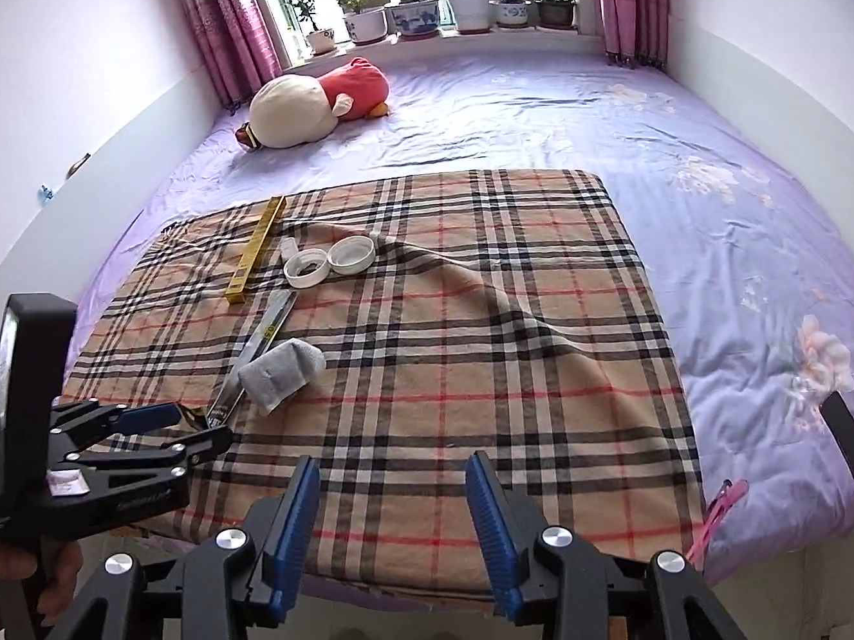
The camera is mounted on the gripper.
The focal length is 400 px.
1. If a level laser beam moves downward across the image from its top, which of the grey tissue or the plush toy does it cross first? Format: JSON
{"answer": "the plush toy"}
2. If a photographer sorted just the grey tissue and the plush toy into near and far layers, would the plush toy go in the background or the foreground? Format: JSON
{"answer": "the background"}
3. Would turning the camera right swing it away from or toward the plush toy? Format: JSON
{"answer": "away from"}
4. If a depth image from this camera shows near things brighter, would the grey tissue appear brighter than the plush toy? Format: JSON
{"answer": "yes"}
